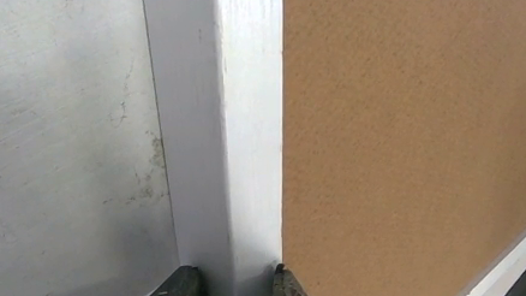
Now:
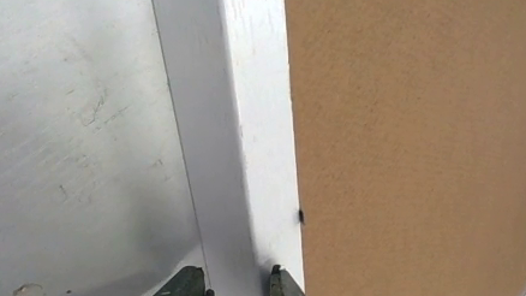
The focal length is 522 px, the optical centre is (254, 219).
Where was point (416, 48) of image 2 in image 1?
out of view
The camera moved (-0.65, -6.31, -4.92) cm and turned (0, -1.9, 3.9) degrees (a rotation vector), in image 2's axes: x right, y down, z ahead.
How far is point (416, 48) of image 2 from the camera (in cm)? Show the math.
Match in image 1: out of view, so can't triangulate
Depth ~ 18.0 cm
